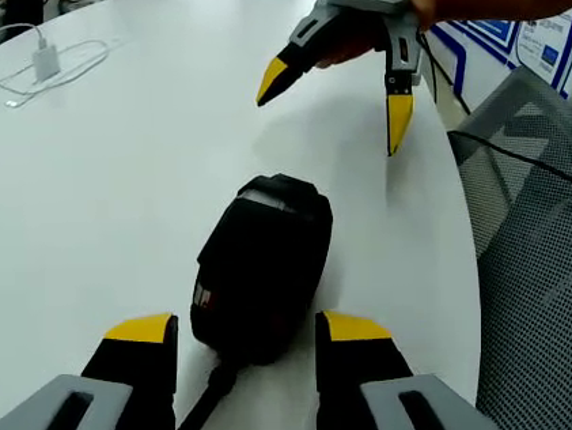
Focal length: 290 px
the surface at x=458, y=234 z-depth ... 9.1 inches.
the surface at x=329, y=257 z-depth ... 7.8 inches.
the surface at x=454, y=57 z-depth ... 96.5 inches.
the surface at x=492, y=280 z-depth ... 8.6 inches.
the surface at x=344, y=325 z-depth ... 4.0 inches.
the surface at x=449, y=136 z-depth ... 13.6 inches.
